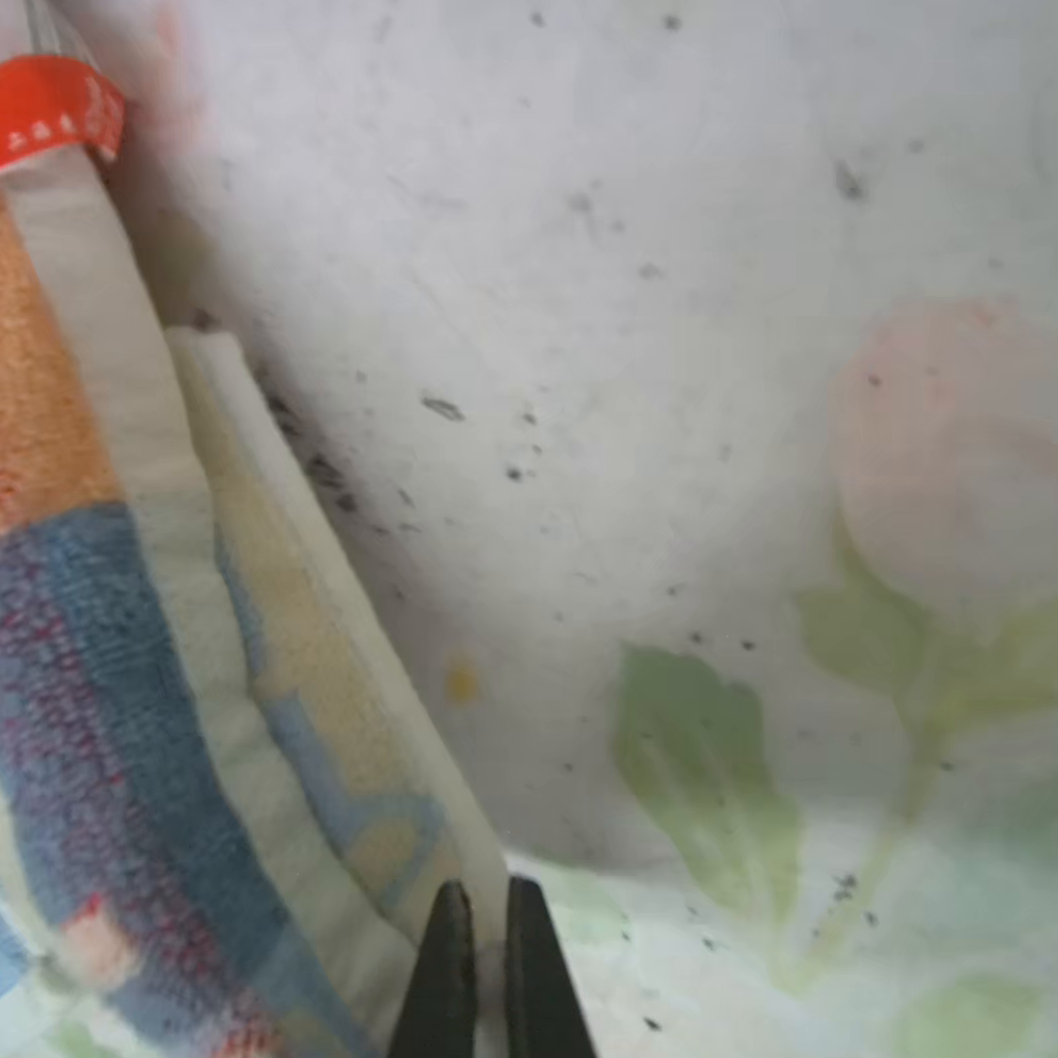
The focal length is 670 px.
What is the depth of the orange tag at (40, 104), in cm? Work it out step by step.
True span ≈ 1.5 cm
Opposite edges: (33, 54), (47, 150)
Span in the image = sqrt((47 - 33)^2 + (150 - 54)^2) = 97 px
Distance from the camera = focal length * true span / span in the image = 670 * 1.5 / 97 = 10.4 cm
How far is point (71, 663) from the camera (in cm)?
8.3
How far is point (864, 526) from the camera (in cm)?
10.3
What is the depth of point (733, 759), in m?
0.116
